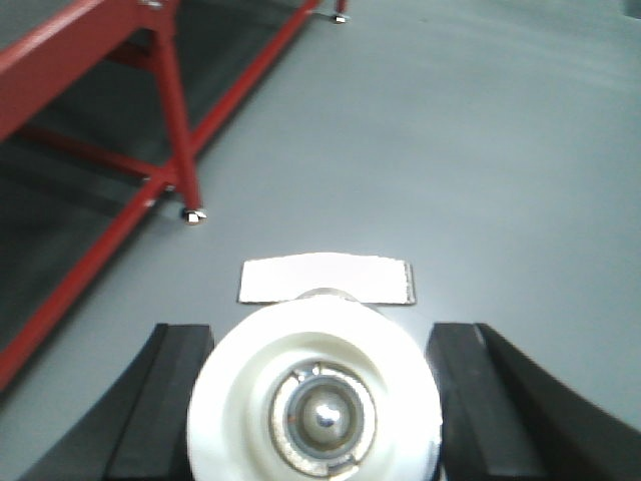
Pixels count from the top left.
Input: How far apart, point to point, are the point at (398, 190) and the point at (604, 74)? In m, please. Answer in JSON.
Output: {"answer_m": 1.30}
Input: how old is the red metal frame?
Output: Can't tell the frame's age from a photo.
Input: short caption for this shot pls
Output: Round white part with metal centre between black fingers
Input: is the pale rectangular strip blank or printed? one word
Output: Blank
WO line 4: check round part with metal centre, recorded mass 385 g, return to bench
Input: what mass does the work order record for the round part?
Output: The work order records 385 g.
